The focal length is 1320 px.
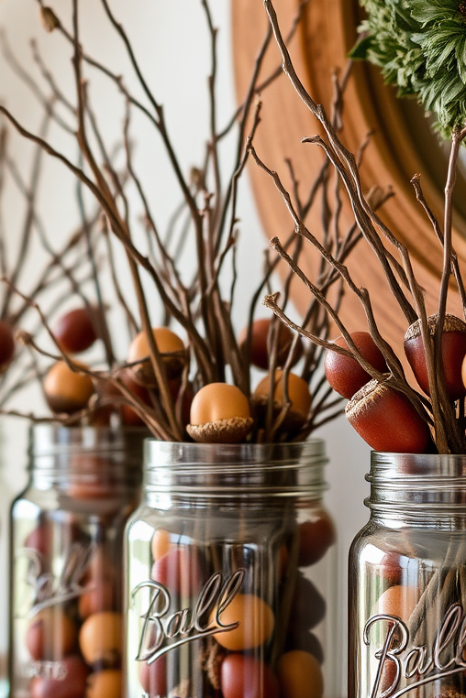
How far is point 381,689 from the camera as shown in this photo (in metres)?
0.50

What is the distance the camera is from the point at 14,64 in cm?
94

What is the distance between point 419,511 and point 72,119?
1.70ft

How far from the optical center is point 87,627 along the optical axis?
2.22ft

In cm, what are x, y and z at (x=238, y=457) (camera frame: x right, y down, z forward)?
(0, 5, 59)

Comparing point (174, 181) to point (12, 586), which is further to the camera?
point (174, 181)

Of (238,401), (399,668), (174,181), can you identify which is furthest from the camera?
(174,181)

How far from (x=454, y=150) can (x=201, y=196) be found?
0.36 m

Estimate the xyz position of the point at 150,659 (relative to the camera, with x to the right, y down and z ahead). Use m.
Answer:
(-0.04, 0.14, 0.58)

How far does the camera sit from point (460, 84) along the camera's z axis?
57cm

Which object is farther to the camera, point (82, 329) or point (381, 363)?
point (82, 329)

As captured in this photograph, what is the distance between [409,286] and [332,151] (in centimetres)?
6

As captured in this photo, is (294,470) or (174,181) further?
(174,181)

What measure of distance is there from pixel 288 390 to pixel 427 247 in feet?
0.40

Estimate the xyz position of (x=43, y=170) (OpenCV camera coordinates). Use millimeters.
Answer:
(-139, -131, 977)

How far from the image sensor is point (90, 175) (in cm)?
92

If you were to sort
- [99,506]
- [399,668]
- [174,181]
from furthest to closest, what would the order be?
[174,181] > [99,506] > [399,668]

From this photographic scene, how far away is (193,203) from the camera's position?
0.64 meters

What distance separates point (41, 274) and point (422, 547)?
0.51m

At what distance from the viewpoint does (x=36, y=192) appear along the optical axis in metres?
0.96

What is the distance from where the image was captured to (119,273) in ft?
2.96

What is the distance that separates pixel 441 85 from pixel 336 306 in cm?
17

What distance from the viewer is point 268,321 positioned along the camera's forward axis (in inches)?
26.0
